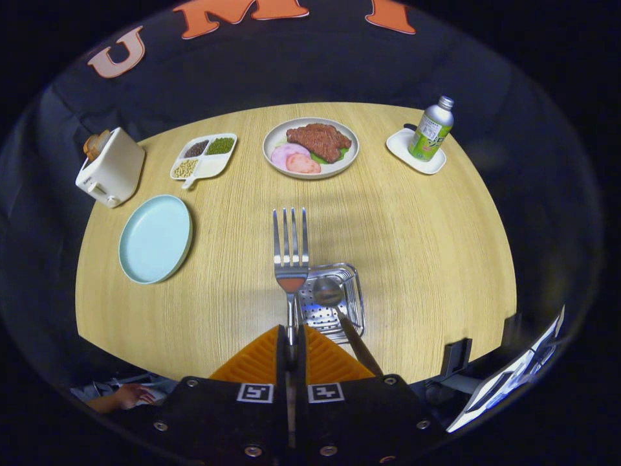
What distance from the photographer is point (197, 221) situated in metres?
0.37

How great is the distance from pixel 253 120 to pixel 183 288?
0.52m

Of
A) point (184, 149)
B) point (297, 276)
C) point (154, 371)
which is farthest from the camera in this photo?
point (184, 149)

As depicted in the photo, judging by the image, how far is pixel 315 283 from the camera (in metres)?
0.30

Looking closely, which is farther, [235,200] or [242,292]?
[235,200]

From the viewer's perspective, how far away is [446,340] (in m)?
0.27

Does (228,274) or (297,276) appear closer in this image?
(297,276)

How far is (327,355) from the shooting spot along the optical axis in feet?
0.32

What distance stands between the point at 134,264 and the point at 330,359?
0.45 metres

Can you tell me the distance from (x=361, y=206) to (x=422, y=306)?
226 mm

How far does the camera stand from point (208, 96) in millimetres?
518

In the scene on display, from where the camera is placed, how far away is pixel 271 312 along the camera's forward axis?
0.995 ft

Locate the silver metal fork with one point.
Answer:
(292, 272)

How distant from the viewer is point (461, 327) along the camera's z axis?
27.2 cm

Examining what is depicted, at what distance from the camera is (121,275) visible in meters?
0.33

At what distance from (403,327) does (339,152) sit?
386 mm

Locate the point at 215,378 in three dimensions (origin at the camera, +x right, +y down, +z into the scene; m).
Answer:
(-0.041, 0.075, 0.066)

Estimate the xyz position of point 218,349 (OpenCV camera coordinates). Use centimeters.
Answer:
(-15.0, 22.3, 27.8)
